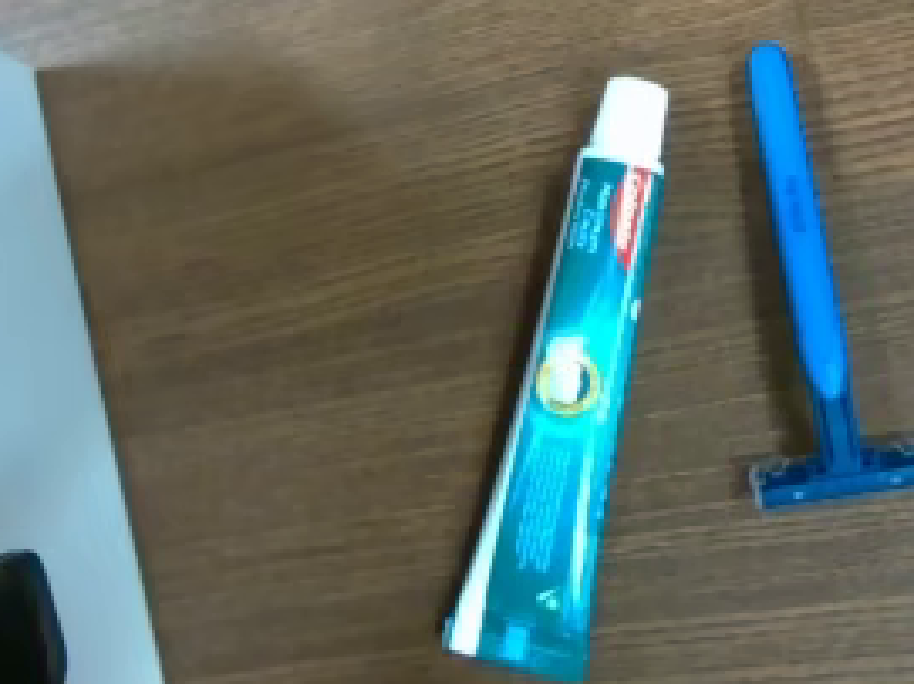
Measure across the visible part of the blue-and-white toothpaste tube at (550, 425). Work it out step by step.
Actual size ~ 14.1 cm
Edge pixels: (512, 669), (604, 90)
Size in the image = sqrt((604 - 512)**2 + (669 - 90)**2) = 586 px
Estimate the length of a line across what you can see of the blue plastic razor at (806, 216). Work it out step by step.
Actual size ~ 11.0 cm
Edge pixels: (781, 49), (848, 495)
Size in the image = sqrt((848 - 781)**2 + (495 - 49)**2) = 451 px
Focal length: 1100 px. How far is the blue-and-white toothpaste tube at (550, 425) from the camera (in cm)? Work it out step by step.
Distance = focal length * actual size / size in the image = 1100 * 14.1 / 586 = 26.5 cm
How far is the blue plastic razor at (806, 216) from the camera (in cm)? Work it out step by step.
Distance = focal length * actual size / size in the image = 1100 * 11.0 / 451 = 26.8 cm
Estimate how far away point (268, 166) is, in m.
0.306
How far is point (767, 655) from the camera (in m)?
0.253
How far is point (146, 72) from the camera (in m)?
0.320
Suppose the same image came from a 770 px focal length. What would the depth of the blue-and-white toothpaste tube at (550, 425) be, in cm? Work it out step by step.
Distance = focal length * actual size / size in the image = 770 * 14.1 / 586 = 18.5 cm
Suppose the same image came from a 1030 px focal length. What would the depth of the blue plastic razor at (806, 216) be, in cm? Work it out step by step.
Distance = focal length * actual size / size in the image = 1030 * 11.0 / 451 = 25.1 cm
